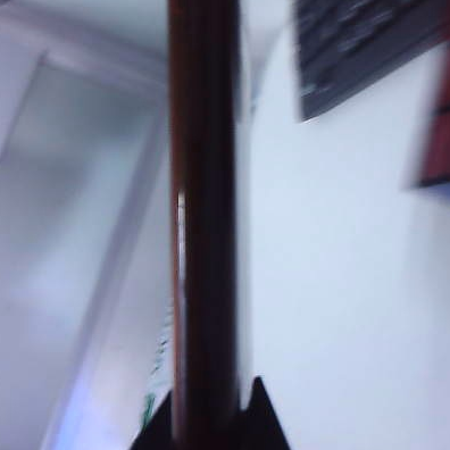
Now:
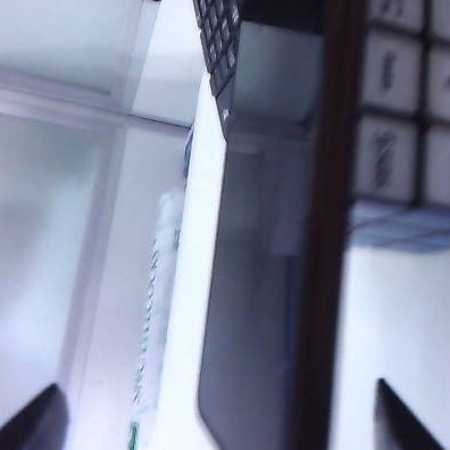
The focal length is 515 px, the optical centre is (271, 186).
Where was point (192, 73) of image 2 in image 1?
[257, 51]
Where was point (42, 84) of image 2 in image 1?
[104, 43]
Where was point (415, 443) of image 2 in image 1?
on the gripper
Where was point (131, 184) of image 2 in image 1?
hidden
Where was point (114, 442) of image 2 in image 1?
[124, 412]
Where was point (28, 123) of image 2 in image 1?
[85, 80]
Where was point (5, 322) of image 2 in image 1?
[35, 274]
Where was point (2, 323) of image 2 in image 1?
[32, 275]
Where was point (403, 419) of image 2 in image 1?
on the gripper
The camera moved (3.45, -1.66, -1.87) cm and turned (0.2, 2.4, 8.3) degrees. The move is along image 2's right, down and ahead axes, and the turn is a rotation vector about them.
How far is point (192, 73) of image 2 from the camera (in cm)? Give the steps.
Same point in image 1: (257, 51)
Lens distortion: small
With the camera's turn undone = (257, 51) rotated by (-0.2, -2.4, -8.3) degrees = (216, 58)
Parallax in x = 216 - 192 = 24 px
Pixels from centre = 216 - 271 = -55 px
Depth = (focal length * move right - pixels from centre * move ahead) / parallax = (515 * 3.45 - (-55) * (-1.87)) / 24 = (1776.75 - 102.85) / 24 = 1673.9 / 24 = 69.7 cm
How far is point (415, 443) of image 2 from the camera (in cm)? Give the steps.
Same point in image 1: it moves with the camera, so can't triangulate
Estimated depth ~ 8.0 cm
